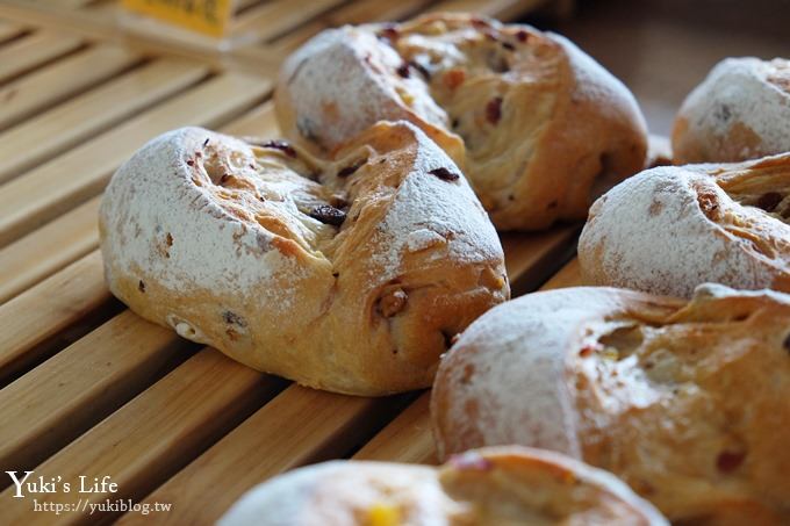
What's the physical length of the bread roll at (306, 252)? about 0.120 metres
camera to the bread roll at (306, 252) distance pls about 0.467 metres
